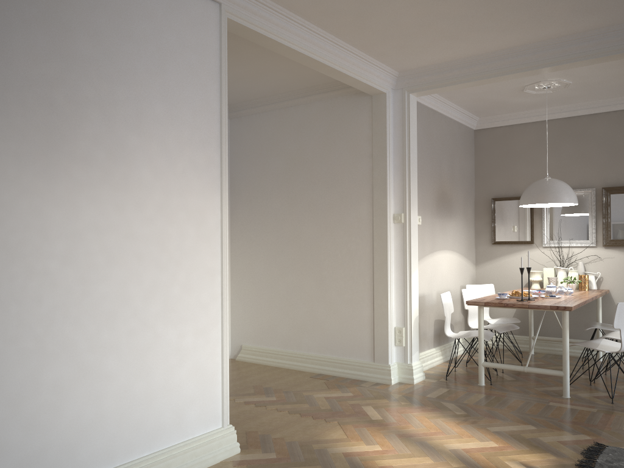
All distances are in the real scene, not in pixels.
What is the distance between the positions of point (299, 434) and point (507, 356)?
11.0ft

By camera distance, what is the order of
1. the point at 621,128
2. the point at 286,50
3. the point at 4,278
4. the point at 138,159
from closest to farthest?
the point at 4,278 < the point at 138,159 < the point at 286,50 < the point at 621,128

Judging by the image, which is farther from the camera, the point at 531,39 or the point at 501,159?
the point at 501,159

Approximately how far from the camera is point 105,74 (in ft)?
8.47

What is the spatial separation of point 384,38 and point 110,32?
7.07ft

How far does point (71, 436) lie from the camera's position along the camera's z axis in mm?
2425

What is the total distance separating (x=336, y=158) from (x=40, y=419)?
11.7 feet

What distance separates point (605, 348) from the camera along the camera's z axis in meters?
4.33

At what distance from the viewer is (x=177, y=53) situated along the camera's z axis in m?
2.94

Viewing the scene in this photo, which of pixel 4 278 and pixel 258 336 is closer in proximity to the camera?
pixel 4 278

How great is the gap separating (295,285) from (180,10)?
10.1 ft

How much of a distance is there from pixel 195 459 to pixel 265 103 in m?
3.78

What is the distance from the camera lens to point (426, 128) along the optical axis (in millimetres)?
5544

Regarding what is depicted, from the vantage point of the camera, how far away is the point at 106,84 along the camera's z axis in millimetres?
2589

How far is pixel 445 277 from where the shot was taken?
5898 mm

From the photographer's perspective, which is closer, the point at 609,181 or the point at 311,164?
the point at 311,164

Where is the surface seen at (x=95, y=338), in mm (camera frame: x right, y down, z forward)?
(-1010, 449, 2527)

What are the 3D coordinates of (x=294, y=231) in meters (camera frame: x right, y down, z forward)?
(-0.18, -0.11, 5.50)

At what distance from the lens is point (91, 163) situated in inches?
99.2

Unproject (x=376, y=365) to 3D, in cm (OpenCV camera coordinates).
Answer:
(58, 111, 490)

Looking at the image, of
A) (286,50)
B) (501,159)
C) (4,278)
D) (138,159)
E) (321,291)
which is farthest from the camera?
(501,159)

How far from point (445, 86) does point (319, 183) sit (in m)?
1.47

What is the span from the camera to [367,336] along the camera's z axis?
4985 millimetres
